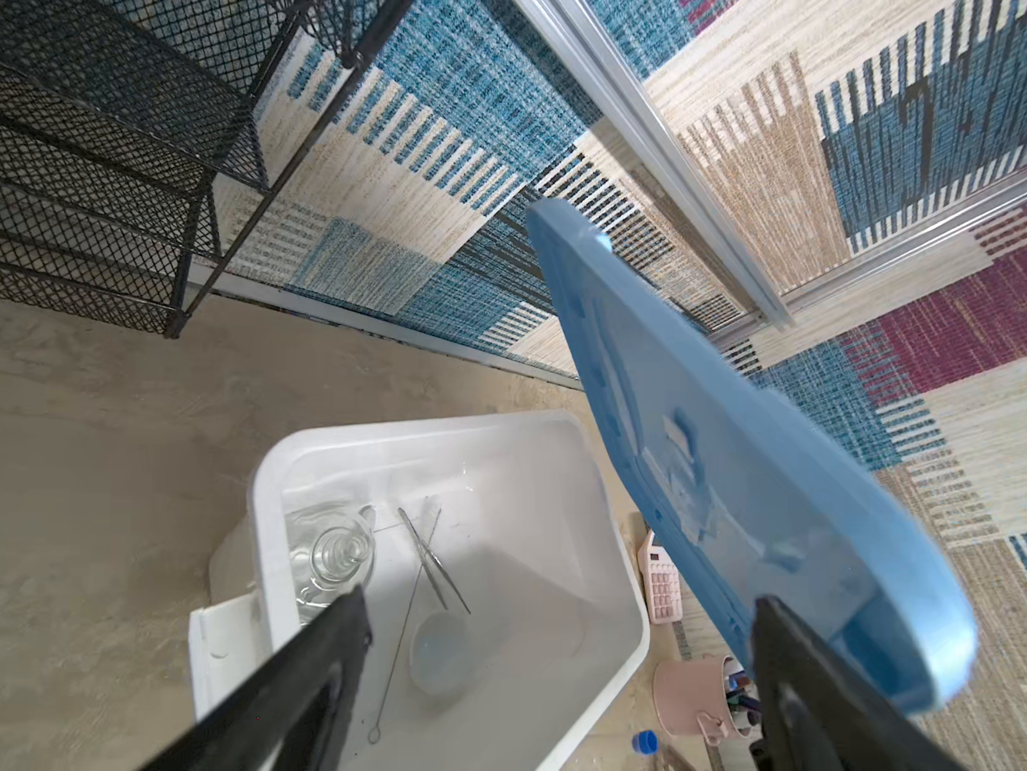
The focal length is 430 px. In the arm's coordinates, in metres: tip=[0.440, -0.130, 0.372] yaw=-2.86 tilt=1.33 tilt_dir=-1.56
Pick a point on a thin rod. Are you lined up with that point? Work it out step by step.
Thin rod: pixel (400, 641)
Where the gripper would land if it went straight down: (131, 741)
Gap right in the image: about 0.166 m
Gap up in the image: about 0.078 m
Image right, in the arm's axes = (cos(yaw), sin(yaw)) = (cos(-2.86), sin(-2.86)) = (-0.961, -0.278)
Image up, in the arm's axes = (-sin(yaw), cos(yaw)) = (0.278, -0.961)
Move = gap right * image right + gap up * image up = 0.166 * (-0.961, -0.278) + 0.078 * (0.278, -0.961) = (-0.138, -0.121) m
Goal = tip + move = (0.440, -0.130) + (-0.138, -0.121) = (0.302, -0.251) m
Length of the move = sqrt((-0.138)^2 + (-0.121)^2) = 0.184 m
Lined up (within 0.02 m)? 0.184 >= 0.02, so no
